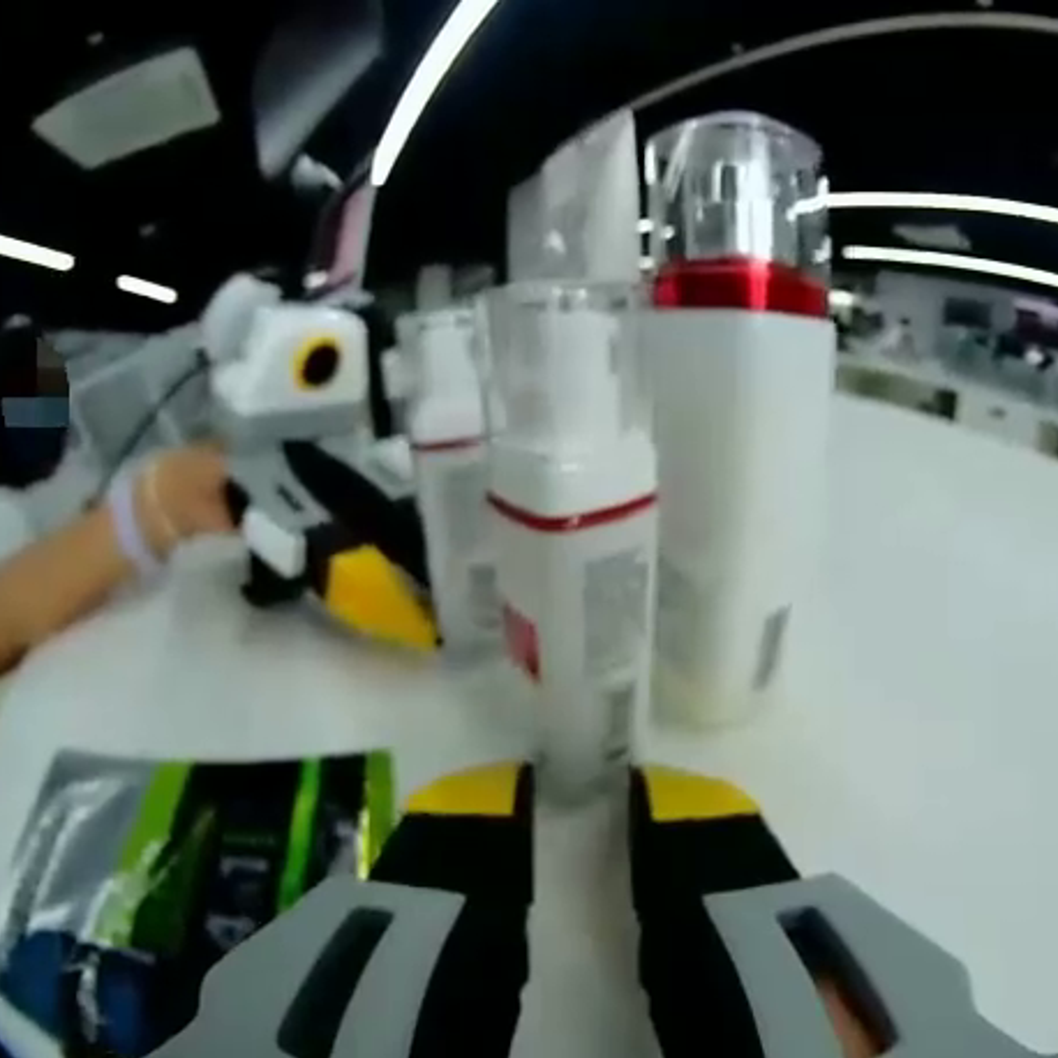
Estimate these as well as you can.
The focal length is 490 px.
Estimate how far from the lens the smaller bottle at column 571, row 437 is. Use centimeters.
9 centimeters
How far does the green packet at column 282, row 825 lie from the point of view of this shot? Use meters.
0.10 meters
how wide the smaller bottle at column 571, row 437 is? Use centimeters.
3 centimeters
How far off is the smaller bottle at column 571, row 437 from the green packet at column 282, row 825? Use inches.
5 inches
